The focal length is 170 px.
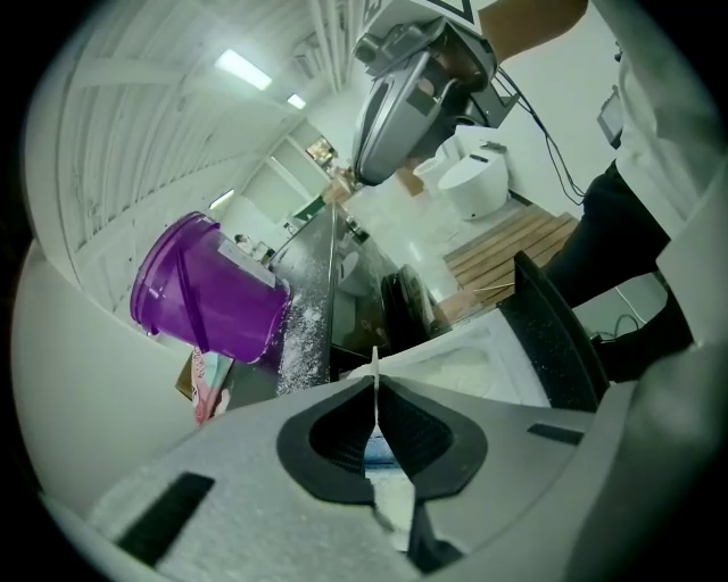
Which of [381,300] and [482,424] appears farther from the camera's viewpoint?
[381,300]

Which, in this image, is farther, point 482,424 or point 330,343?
point 330,343

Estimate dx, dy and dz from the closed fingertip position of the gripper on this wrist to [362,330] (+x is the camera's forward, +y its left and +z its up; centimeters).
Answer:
(6.2, 1.6, 1.4)

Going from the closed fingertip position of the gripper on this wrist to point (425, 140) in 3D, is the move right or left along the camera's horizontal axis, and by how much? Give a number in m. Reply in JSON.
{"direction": "right", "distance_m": 0.045}

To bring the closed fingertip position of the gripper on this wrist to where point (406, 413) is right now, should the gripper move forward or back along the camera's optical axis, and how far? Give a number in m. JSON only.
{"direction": "back", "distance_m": 0.039}

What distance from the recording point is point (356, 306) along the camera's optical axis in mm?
190

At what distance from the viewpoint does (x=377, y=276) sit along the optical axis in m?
0.29

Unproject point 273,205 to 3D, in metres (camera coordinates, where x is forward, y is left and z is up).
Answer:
(4.615, 3.010, 2.695)

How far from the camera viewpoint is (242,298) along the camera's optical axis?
0.550 feet

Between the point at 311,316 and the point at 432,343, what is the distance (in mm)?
114

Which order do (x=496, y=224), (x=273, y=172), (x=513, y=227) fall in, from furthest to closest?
(x=273, y=172), (x=496, y=224), (x=513, y=227)

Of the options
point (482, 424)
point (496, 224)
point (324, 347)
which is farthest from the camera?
point (496, 224)

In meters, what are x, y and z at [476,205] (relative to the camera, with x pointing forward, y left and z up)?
(1.349, -0.979, 0.802)

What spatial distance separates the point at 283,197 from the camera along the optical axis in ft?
14.82

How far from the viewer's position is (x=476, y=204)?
134.0cm

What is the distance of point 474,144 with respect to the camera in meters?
1.34

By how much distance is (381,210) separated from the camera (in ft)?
9.15

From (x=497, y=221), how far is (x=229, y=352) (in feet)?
6.24

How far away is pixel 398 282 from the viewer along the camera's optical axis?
1.011 feet

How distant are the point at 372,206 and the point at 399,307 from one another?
3.31 m

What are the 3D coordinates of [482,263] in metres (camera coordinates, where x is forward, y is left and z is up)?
(1.121, -0.824, 0.208)

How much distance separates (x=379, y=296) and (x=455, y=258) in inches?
50.61

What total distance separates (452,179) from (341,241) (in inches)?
65.05

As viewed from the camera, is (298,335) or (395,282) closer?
(298,335)

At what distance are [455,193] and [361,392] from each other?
1.73m

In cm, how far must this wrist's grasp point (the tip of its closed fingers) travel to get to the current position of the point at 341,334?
5.1

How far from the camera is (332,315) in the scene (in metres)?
0.15
